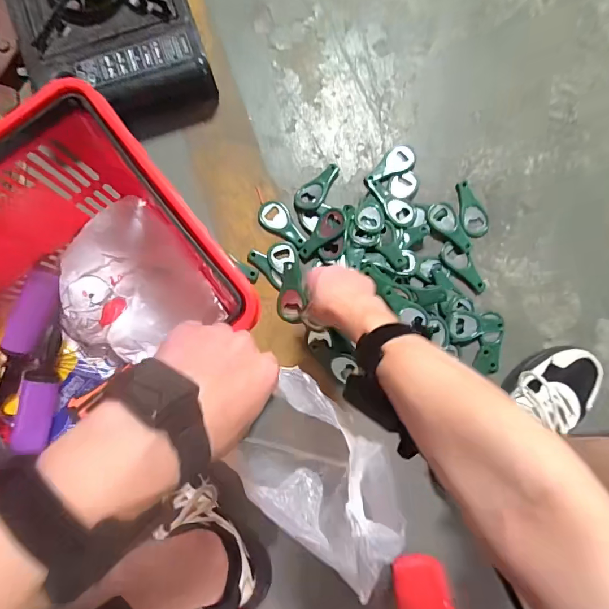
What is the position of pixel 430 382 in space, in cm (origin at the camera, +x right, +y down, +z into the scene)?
(9.4, 5.8, 30.2)

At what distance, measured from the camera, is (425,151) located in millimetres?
672

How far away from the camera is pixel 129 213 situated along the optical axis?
0.58m

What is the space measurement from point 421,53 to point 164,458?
74.7 centimetres

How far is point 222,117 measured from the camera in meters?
0.67

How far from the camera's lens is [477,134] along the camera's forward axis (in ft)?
2.23

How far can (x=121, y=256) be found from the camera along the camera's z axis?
0.58 meters

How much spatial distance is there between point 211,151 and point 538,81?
0.56 metres

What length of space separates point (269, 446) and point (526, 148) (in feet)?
2.12

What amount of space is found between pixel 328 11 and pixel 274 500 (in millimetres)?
751

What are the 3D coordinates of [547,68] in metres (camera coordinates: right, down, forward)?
(0.409, -0.397, 0.685)

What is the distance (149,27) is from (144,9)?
1.28 inches

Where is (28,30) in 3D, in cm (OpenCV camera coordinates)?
(-41.0, -40.7, 60.5)

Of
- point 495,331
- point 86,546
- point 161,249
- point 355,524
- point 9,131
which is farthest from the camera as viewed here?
point 495,331

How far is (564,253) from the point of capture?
2.213 feet

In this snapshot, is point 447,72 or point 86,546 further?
point 447,72

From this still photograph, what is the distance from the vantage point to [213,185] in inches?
26.20

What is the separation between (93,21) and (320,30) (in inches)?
13.91

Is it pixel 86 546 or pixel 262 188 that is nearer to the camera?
pixel 86 546

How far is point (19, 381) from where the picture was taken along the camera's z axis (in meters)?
0.57

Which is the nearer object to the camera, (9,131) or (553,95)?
(9,131)

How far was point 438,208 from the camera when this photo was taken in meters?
0.66

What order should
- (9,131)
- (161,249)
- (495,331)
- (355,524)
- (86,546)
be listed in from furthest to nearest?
1. (495,331)
2. (161,249)
3. (9,131)
4. (355,524)
5. (86,546)
